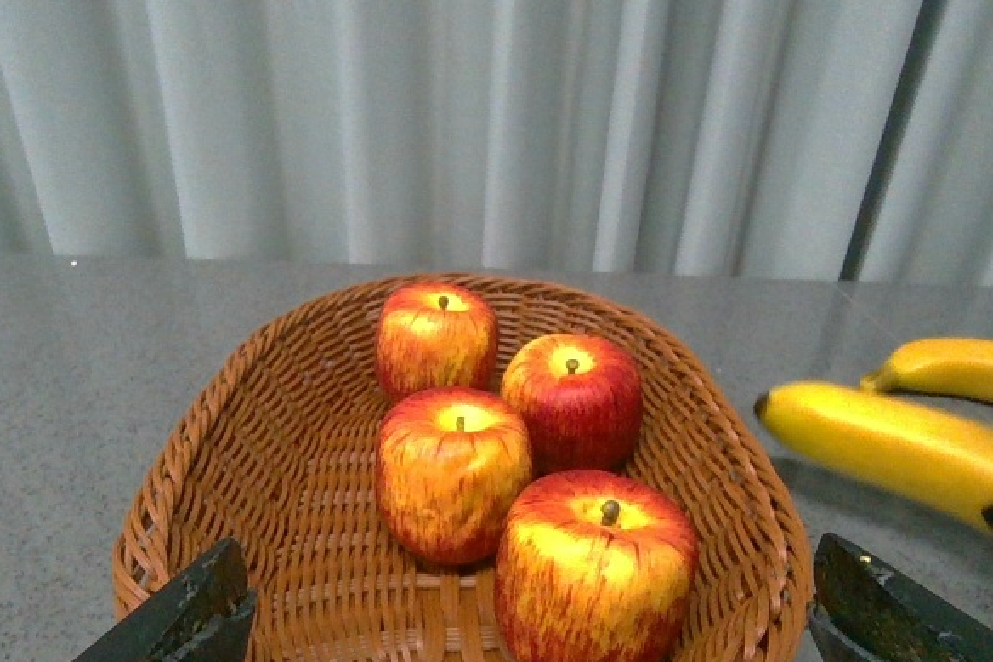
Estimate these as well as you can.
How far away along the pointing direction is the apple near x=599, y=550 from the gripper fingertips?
The approach depth from the fingertips to the apple near x=599, y=550 is about 0.075 metres.
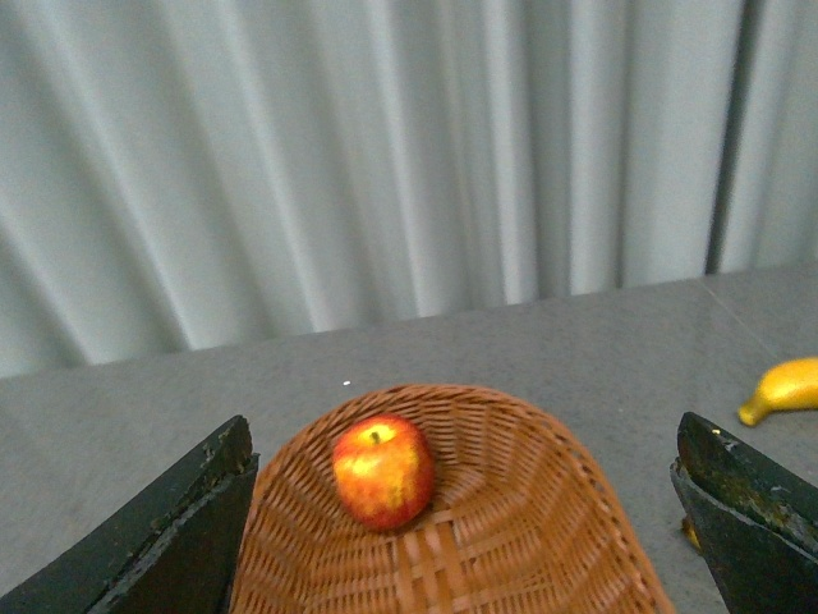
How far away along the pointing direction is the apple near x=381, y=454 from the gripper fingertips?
The approach depth from the fingertips to the apple near x=381, y=454 is about 0.163 metres.
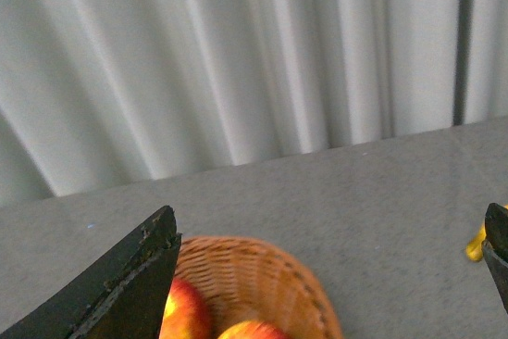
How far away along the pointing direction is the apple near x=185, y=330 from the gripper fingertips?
The approach depth from the fingertips to the apple near x=185, y=330 is about 0.085 metres.
